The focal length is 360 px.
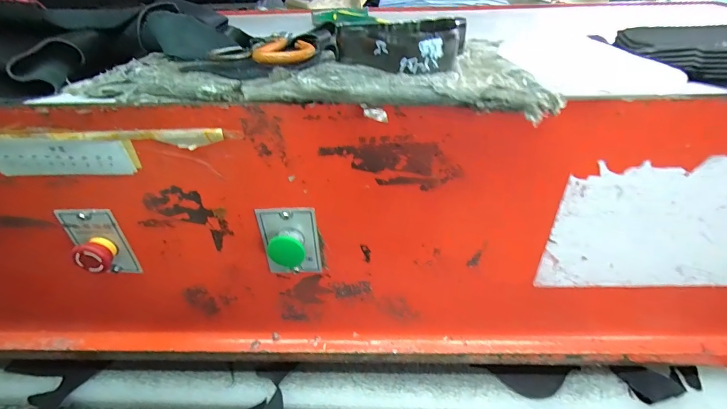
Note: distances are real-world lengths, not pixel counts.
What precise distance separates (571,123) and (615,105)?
0.034 meters

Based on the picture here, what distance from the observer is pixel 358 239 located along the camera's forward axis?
390mm

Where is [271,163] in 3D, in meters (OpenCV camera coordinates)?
(-0.086, -0.039, 0.336)

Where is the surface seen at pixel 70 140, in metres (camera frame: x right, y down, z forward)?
(-0.261, -0.057, 0.320)

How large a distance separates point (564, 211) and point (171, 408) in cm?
55.4

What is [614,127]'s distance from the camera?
306mm

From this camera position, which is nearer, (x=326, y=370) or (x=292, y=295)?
(x=292, y=295)

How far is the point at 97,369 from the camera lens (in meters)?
0.514

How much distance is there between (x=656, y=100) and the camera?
0.956 ft

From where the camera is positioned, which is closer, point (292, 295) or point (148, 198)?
point (148, 198)

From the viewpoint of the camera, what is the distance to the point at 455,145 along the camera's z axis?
1.057ft

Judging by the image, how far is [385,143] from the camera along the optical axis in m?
0.321

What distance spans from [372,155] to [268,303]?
0.811 ft

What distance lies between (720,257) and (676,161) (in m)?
0.157

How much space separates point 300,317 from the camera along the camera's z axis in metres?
0.472

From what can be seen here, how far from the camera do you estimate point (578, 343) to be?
0.468 meters

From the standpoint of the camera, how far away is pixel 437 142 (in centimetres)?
32.1

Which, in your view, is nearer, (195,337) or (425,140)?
(425,140)

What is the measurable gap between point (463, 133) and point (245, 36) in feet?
0.887

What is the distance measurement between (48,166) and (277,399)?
0.373 meters

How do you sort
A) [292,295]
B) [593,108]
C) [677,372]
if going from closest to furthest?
1. [593,108]
2. [292,295]
3. [677,372]

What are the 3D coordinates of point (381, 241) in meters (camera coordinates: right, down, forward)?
(0.020, 0.041, 0.393)

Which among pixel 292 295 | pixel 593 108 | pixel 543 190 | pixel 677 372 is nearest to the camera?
pixel 593 108
